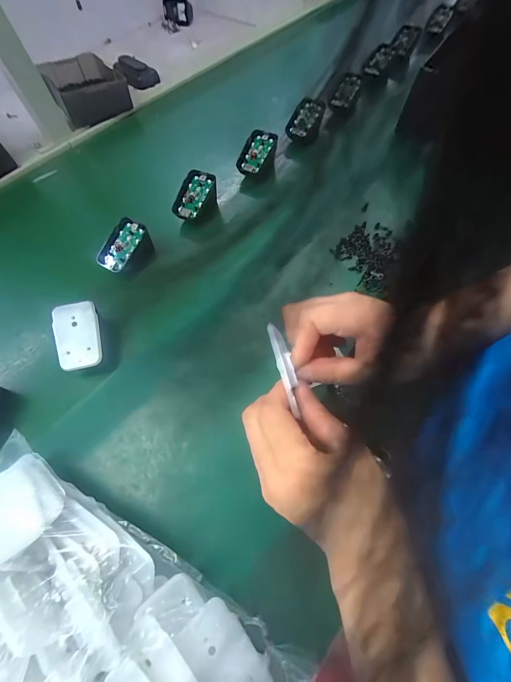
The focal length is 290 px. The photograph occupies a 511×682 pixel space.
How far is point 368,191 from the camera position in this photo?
0.51 metres

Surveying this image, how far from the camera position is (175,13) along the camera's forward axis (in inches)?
26.55

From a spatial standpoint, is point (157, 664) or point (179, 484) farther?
point (179, 484)

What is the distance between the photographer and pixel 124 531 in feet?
0.72

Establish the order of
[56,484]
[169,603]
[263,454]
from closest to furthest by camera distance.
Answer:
[263,454] → [169,603] → [56,484]

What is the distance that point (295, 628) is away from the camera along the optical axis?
0.703ft

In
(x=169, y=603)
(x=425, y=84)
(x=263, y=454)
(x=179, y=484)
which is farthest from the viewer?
(x=425, y=84)

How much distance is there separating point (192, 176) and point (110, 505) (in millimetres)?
405

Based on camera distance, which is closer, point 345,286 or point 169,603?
point 169,603

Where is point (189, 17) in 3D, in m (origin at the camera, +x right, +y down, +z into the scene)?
(-0.168, -0.827, 0.741)

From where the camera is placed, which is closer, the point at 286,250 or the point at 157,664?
the point at 157,664

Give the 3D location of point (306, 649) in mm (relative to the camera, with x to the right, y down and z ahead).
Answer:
(36, 217, 204)

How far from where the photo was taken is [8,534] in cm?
19.9

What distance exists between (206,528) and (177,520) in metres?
0.03

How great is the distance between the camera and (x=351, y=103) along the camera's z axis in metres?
0.50

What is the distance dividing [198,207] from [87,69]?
0.43 metres

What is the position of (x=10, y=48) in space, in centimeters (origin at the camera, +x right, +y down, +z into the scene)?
(-32.4, -38.6, 38.3)

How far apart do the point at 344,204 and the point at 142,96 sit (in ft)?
1.45

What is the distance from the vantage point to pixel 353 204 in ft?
1.66

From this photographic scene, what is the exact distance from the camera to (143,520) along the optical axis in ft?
0.82

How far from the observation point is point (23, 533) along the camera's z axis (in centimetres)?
20.1

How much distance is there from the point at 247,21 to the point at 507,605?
1052 mm

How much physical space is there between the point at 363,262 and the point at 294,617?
35.9 cm
